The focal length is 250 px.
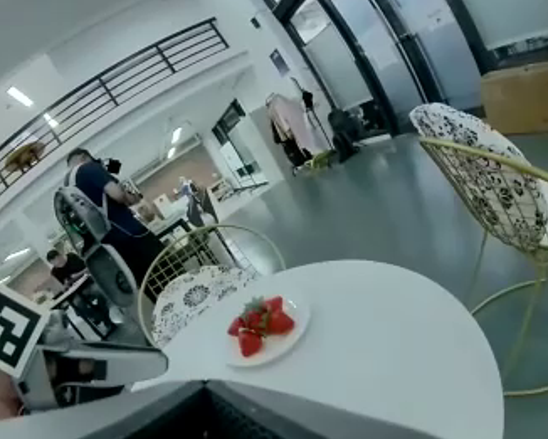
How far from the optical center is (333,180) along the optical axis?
3.68 metres

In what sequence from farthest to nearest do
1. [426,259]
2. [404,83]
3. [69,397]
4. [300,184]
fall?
[300,184] → [404,83] → [426,259] → [69,397]

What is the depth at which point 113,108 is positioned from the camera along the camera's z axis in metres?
3.81

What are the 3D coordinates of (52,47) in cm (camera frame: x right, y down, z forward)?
(-393.6, -360.3, 337.1)

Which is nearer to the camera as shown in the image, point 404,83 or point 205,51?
point 404,83

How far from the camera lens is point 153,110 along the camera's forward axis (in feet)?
13.56

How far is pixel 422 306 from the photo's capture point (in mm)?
269

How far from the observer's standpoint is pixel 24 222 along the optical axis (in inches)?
126.30

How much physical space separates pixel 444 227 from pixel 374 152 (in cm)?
239.6

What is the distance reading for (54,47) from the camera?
3400 millimetres

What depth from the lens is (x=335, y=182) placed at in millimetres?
3603

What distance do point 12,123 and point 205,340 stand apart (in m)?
6.03

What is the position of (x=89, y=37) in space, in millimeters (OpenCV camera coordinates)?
(-3283, -3775, 3711)

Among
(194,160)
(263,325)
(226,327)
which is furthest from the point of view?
(194,160)

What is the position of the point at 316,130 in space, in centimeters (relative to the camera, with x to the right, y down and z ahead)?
(73.4, -147.6, 430.9)

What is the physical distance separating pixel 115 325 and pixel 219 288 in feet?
9.00

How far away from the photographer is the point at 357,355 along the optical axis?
9.83 inches

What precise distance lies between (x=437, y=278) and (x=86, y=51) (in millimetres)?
6151

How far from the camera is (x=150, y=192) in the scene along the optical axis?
17.018 feet

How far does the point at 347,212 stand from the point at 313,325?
7.990 ft

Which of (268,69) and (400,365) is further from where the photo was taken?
(268,69)

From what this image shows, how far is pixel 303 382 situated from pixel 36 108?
596.1cm

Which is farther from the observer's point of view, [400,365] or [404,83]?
[404,83]
